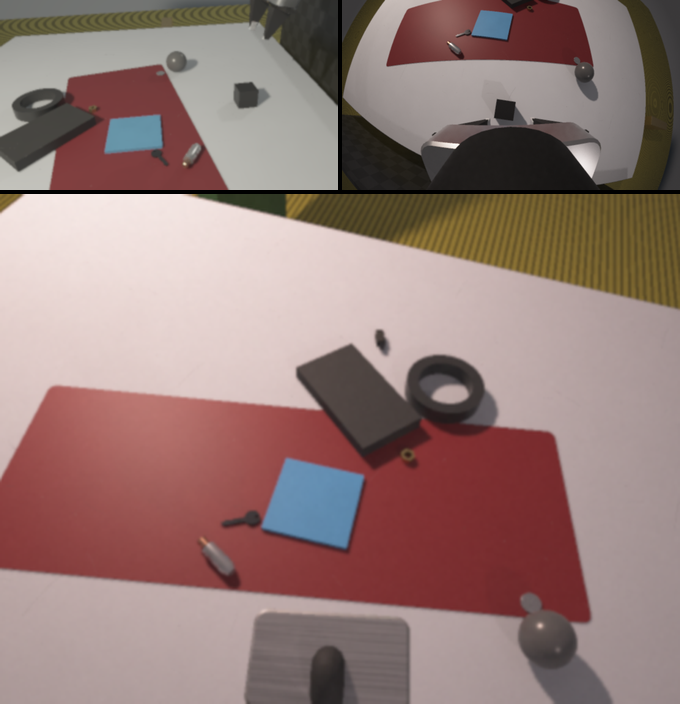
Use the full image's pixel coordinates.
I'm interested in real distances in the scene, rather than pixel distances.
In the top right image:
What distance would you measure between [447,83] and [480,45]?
0.134 m

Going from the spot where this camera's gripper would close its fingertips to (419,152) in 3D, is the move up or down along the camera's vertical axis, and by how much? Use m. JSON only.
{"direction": "down", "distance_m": 0.125}

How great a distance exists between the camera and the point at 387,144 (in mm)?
342

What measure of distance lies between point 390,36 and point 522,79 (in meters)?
0.535

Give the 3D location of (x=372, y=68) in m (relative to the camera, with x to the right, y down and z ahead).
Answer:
(-0.537, -0.105, 0.286)

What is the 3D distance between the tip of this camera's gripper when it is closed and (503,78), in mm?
179

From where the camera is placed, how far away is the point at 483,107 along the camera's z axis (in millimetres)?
304

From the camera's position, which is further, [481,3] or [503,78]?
[481,3]

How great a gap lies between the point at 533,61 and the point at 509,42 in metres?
0.083

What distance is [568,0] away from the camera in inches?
15.37

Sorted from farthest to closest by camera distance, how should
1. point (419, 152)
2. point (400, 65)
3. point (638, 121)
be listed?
point (638, 121), point (400, 65), point (419, 152)

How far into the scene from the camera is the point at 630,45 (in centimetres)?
39.5

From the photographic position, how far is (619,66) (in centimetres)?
36.3

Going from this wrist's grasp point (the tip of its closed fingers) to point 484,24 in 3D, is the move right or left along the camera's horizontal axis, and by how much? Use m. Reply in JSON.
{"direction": "left", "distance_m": 0.076}

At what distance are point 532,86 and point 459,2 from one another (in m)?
0.381

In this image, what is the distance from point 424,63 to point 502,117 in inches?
10.81

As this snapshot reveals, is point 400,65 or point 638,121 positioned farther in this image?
point 638,121

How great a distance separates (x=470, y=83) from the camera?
1.016 feet

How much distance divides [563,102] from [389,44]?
628 millimetres

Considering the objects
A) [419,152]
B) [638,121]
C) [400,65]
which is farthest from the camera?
[638,121]

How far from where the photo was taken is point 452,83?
0.306 metres

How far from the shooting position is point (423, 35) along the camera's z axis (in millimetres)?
319

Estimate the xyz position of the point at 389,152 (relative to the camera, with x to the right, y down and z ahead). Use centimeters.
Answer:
(-46.0, 22.0, 30.3)

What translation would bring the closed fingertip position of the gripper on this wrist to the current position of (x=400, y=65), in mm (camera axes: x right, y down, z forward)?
(-351, -127, 143)

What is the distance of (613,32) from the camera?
0.390m

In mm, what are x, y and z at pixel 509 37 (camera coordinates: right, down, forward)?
(-5, -161, 336)
